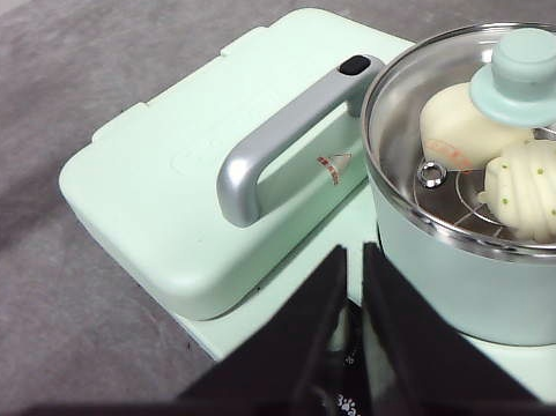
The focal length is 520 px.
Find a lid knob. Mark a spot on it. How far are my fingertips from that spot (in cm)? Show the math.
Where the fingertips would meet: at (356, 262), depth: about 12.3 cm
Lid knob: at (526, 89), depth: about 23.0 cm
Forward = object depth - fingertip depth = 23.0 - 12.3 = 10.7 cm
Right of the fingertips: about 7.6 cm
Down from the fingertips: about -5.1 cm
Total distance = sqrt(forward^2 + right^2 + down^2) = sqrt(10.7^2 + 7.6^2 + (-5.1)^2) = 14.1 cm
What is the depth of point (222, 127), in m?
0.363
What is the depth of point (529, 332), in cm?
25.6
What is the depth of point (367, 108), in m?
0.269
